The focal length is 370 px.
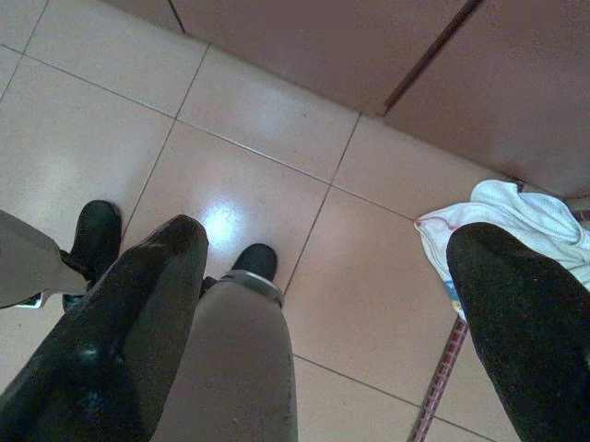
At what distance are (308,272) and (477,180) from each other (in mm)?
341

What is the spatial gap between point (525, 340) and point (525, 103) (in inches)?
17.34

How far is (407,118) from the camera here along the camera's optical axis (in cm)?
57.8

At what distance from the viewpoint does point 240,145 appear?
655 millimetres

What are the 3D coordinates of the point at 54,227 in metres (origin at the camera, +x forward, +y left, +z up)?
(0.644, 0.415, -0.023)

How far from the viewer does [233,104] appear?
65.7cm

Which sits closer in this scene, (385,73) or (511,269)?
(511,269)

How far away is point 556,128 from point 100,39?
2.327ft

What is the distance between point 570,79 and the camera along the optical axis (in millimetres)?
355

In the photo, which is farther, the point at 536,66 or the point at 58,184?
the point at 58,184

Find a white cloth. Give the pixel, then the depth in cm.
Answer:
(515, 216), 62.3 cm

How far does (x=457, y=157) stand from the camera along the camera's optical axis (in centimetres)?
65.6

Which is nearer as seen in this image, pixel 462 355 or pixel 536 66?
pixel 536 66

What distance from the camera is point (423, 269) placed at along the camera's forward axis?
653 millimetres

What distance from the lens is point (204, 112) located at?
65.6 cm

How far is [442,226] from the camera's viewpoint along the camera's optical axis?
0.645m

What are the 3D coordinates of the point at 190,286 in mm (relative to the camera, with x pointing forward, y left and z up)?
(85, 24, -16)

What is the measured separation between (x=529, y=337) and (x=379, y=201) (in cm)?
60.0
